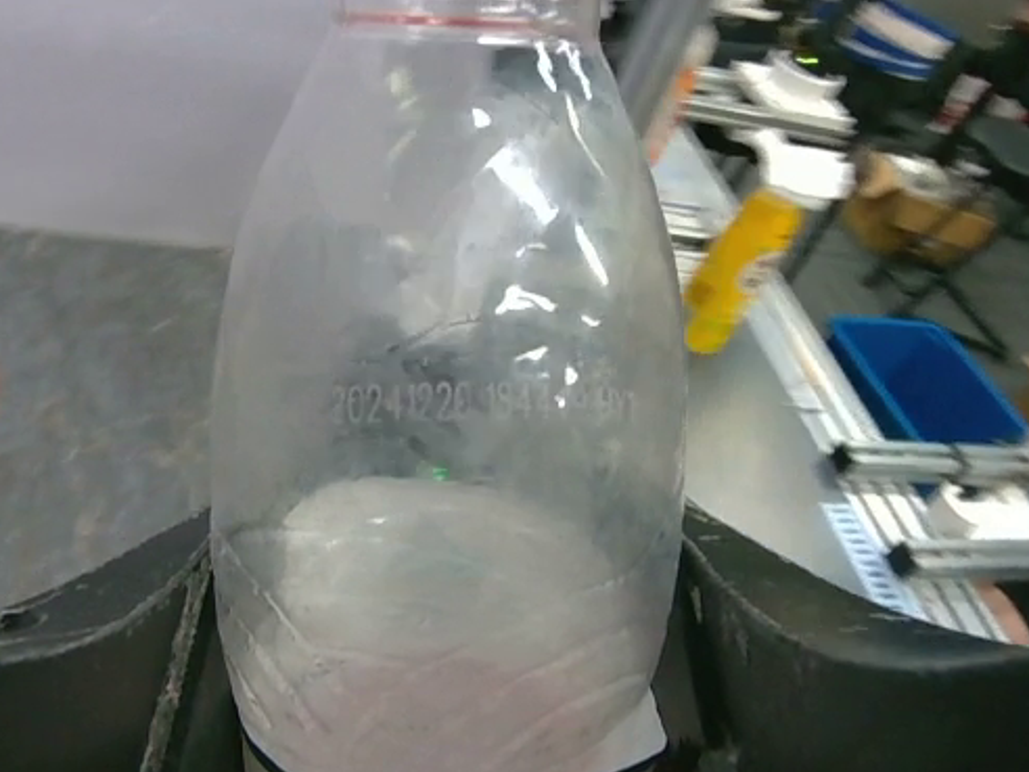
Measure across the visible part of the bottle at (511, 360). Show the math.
True size ≈ 5.0 cm
Endpoints: (218, 360), (684, 360)
Size in pixels = 684 − 218 = 466 px
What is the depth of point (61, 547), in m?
0.527
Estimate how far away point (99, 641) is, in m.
0.067
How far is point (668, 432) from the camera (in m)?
0.088
